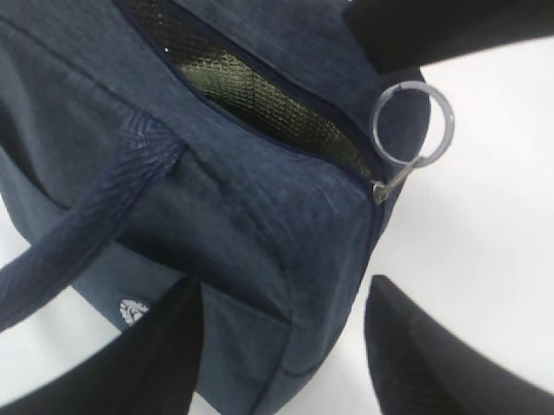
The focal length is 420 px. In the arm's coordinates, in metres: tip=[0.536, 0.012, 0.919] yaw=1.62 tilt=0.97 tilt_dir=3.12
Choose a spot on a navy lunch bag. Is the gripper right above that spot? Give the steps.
Navy lunch bag: at (252, 208)
Going straight down, the gripper lands at: (273, 339)
Error right in the picture: about -0.011 m
Error up in the picture: about 0.018 m
Picture right, in the arm's axes = (cos(yaw), sin(yaw)) = (cos(1.62), sin(1.62)) = (-0.049, 0.999)
Picture up, in the arm's axes = (-sin(yaw), cos(yaw)) = (-0.999, -0.049)
Move = error right * picture right + error up * picture up = -0.011 * (-0.049, 0.999) + 0.018 * (-0.999, -0.049) = (-0.017, -0.012) m
New position = tip + move = (0.536, 0.012) + (-0.017, -0.012) = (0.519, 0.000) m
Distance to move = sqrt((-0.017)^2 + (-0.012)^2) = 0.021 m
Lined up (within 0.02 m)? 0.021 >= 0.02, so no
